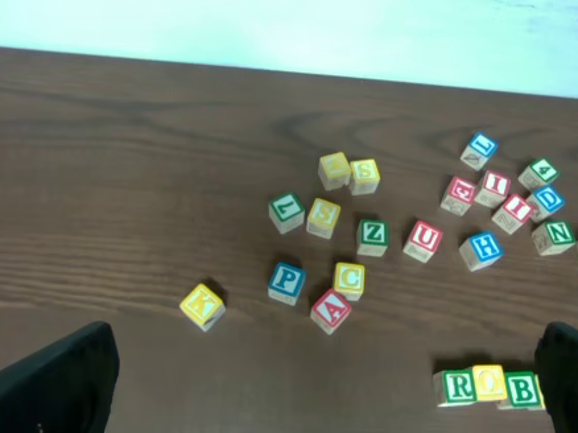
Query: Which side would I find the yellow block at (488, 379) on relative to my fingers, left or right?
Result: Right.
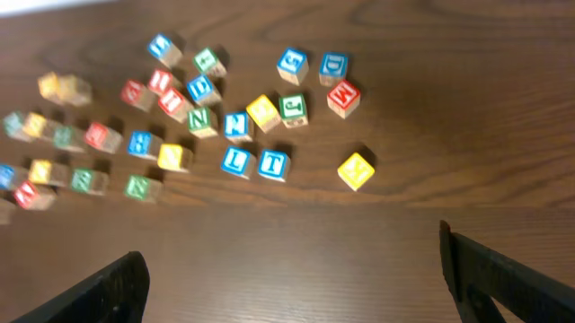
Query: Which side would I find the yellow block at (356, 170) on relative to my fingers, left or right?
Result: Right.
